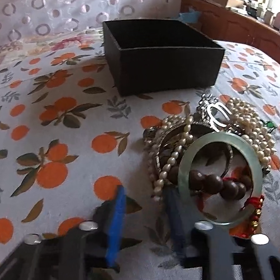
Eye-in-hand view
For the log: distance between the surface at (25,114) and the surface at (132,45)? Tell me briefly.

Estimated: 18.8 cm.

How far does the surface at (66,94) lie from the point of view of this shot? Tell me briefly.

20.4 cm, roughly.

Determine the additional camera distance of the surface at (226,27) over the surface at (25,114). Tell me briefly.

By about 117.1 cm.

quick q: the surface at (132,45) farther from cam than the surface at (143,210)? (yes/no)

yes

Is the surface at (18,209) more distant from the camera than 7 cm? (yes/no)

yes

Measure the straight-line distance from the surface at (95,162) to the surface at (226,27). Tell me briefly.

Around 179.2 cm.

